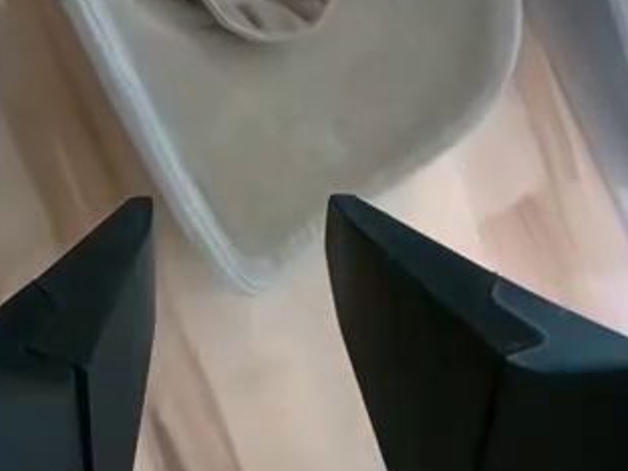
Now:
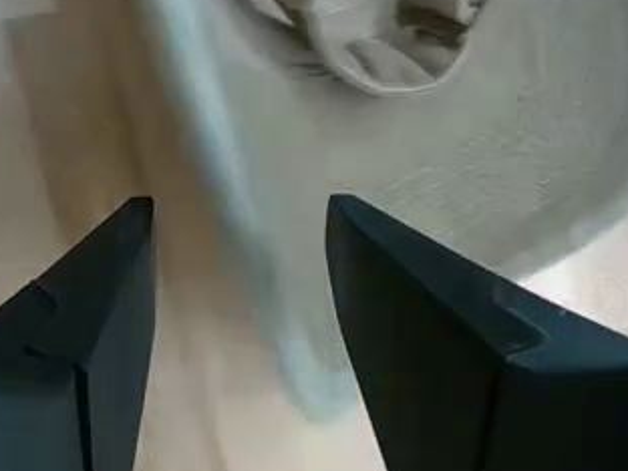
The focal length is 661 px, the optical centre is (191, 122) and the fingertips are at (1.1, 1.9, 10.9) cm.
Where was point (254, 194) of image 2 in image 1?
[175, 145]
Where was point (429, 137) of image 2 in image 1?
[314, 70]
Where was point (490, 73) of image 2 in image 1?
[359, 11]
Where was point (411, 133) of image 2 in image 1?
[299, 68]
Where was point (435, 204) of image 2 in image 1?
[328, 125]
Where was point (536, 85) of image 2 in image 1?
[398, 17]
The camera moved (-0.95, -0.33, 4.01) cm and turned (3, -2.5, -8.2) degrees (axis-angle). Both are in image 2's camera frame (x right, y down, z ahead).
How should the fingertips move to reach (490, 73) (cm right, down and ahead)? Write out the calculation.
Same point in image 1: (359, 11)
Lens distortion: small
With the camera's turn undone = (359, 11) rotated by (-3, 2.5, 8.2) degrees = (401, 72)
Shift in x = 401 - 490 = -89 px
Pixels from centre = 401 - 191 = 210 px
Depth = (focal length · move right - pixels from centre · move ahead) / shift = (661 · (-0.95) - 210 · 4.01) / (-89) = (-627.95 - 842.1) / (-89) = -1470.05 / (-89) = 16.5 cm
Right of the camera = (x - centre x) · depth / focal length = (490 - 191) · 16.5 / 661 = 7.5 cm
Down from the camera = (y - centre y) · depth / focal length = (73 - 122) · 16.5 / 661 = -1.2 cm
Offset = (right, down, depth) - fingertips = (7.5, -1.2, 16.5) - (1.1, 1.9, 10.9) = (6.4, -3.1, 5.6) cm
Between the fingers? no
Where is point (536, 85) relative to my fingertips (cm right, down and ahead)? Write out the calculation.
Same point in image 1: (398, 17)
Lens distortion: small
With the camera's turn undone = (398, 17) rotated by (-3, 2.5, 8.2) degrees = (439, 84)
Shift in x = 439 - 536 = -97 px
Pixels from centre = 439 - 191 = 248 px
Depth = (focal length · move right - pixels from centre · move ahead) / shift = (661 · (-0.95) - 248 · 4.01) / (-97) = (-627.95 - 994.48) / (-97) = -1622.43 / (-97) = 16.7 cm
Right of the camera = (x - centre x) · depth / focal length = (536 - 191) · 16.7 / 661 = 8.7 cm
Down from the camera = (y - centre y) · depth / focal length = (85 - 122) · 16.7 / 661 = -0.9 cm
Offset = (right, down, depth) - fingertips = (8.7, -0.9, 16.7) - (1.1, 1.9, 10.9) = (7.6, -2.8, 5.8) cm
Between the fingers? no
